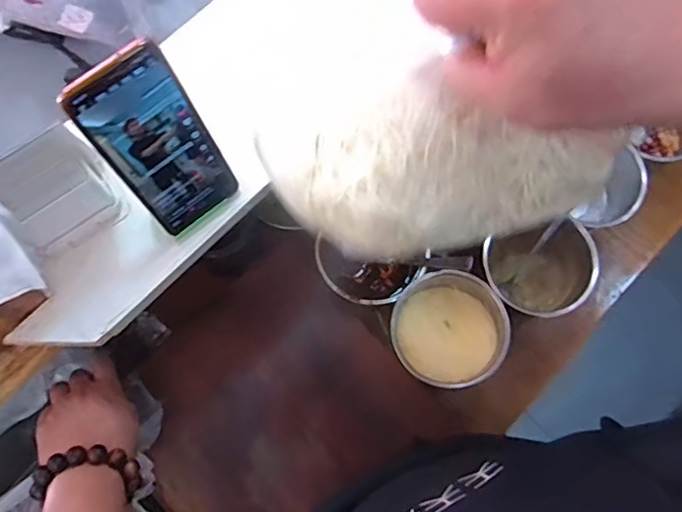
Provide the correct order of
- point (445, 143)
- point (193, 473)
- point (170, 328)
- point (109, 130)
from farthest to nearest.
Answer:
1. point (170, 328)
2. point (193, 473)
3. point (109, 130)
4. point (445, 143)

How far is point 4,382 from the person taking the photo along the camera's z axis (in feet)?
1.765

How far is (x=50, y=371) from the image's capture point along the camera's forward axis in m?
0.600

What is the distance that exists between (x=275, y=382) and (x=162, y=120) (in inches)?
14.00

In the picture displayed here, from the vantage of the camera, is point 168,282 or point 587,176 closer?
point 587,176

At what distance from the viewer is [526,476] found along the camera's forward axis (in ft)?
1.062

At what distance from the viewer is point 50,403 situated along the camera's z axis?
572 mm

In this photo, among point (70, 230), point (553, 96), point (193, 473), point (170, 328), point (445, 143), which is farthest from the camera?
point (170, 328)

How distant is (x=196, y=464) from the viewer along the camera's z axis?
626mm

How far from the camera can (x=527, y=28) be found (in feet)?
0.743

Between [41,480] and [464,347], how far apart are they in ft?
1.495

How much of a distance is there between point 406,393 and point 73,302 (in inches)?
14.34

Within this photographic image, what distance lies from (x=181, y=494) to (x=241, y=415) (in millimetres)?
106

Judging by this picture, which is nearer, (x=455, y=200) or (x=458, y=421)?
(x=455, y=200)

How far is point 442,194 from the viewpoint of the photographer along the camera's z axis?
31.6 centimetres

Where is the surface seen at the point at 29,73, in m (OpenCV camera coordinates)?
(-0.962, -0.561, 1.743)

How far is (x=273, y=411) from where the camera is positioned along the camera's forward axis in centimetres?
65.3

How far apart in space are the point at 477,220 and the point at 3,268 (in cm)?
26.9

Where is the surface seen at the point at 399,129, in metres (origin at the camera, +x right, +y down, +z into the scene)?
(0.031, -0.067, 0.302)

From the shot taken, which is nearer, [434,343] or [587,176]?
[587,176]

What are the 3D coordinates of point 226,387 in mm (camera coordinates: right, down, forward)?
(-137, 157, 663)

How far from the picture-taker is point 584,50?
228 millimetres

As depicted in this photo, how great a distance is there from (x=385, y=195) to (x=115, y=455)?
14.62 inches
